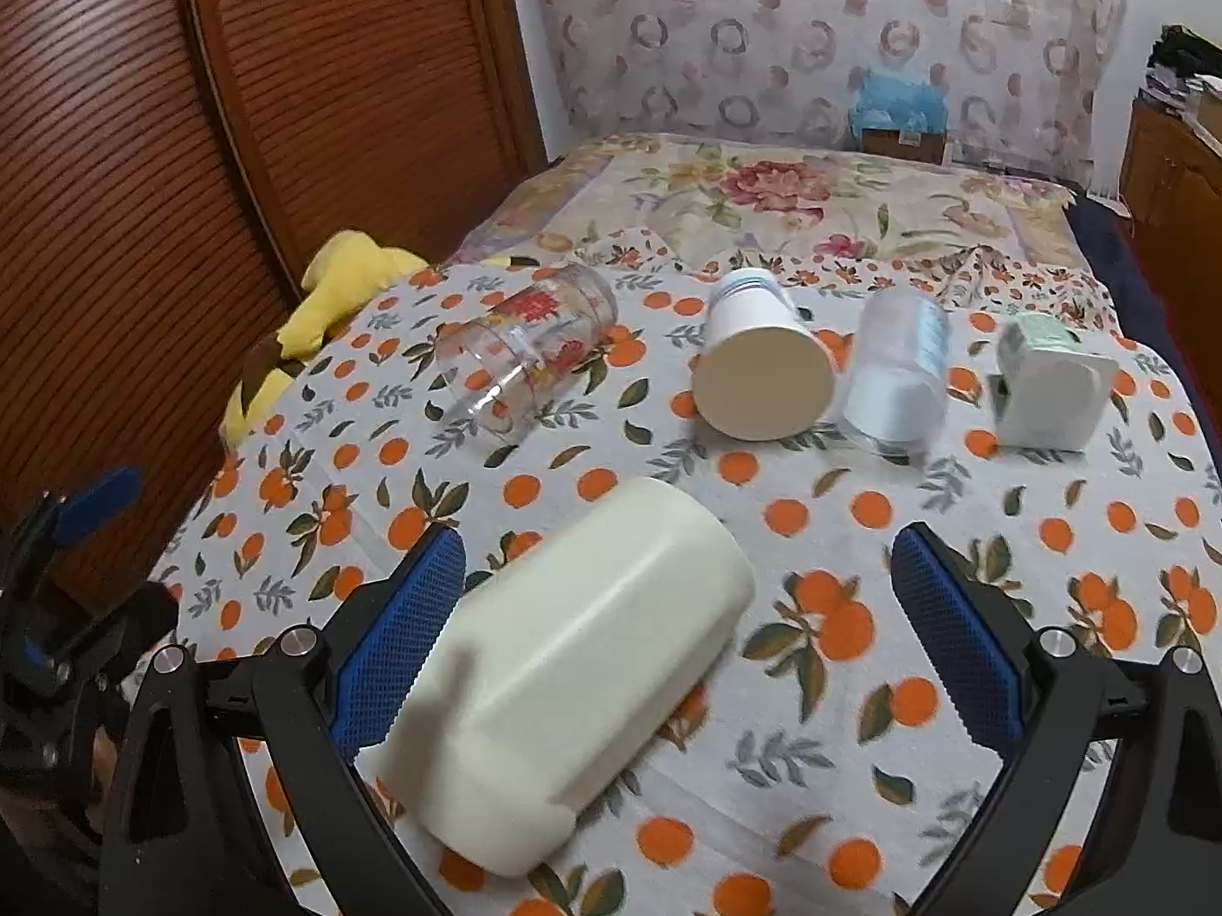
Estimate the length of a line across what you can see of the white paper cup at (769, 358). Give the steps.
True span: about 6.7 cm
Edges: (701, 342), (836, 374)
Apparent span = sqrt((836 - 701)^2 + (374 - 342)^2) = 139 px
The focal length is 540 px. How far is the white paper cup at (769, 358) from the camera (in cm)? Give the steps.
Distance from the camera = focal length * true span / apparent span = 540 * 6.7 / 139 = 26.0 cm
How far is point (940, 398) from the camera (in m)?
0.23
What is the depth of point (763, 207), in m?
1.08
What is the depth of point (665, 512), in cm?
17.3
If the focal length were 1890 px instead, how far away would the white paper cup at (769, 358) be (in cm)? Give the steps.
Distance from the camera = focal length * true span / apparent span = 1890 * 6.7 / 139 = 91.1 cm
